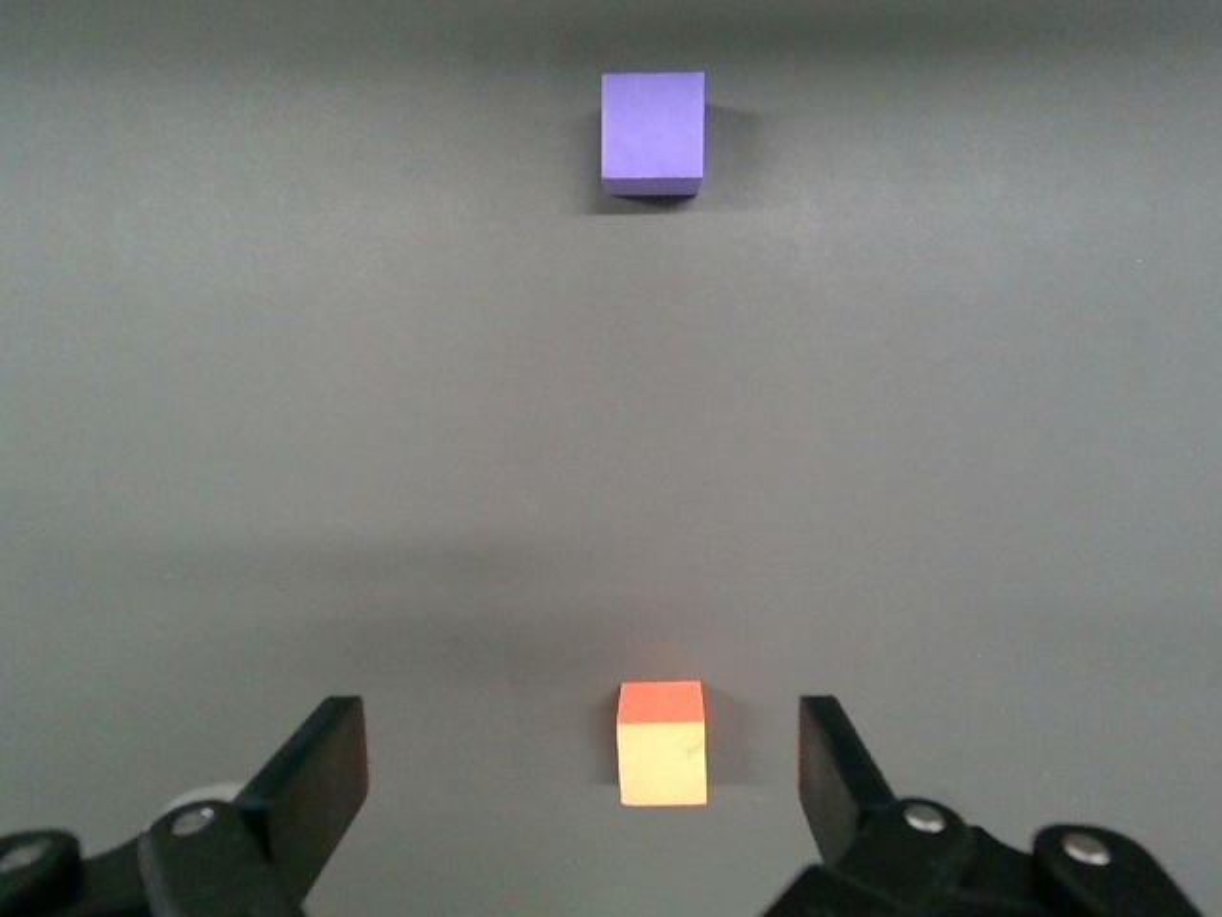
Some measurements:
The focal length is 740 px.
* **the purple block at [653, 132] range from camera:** 45 cm
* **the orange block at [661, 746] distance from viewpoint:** 50 cm
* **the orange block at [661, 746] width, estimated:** 6 cm
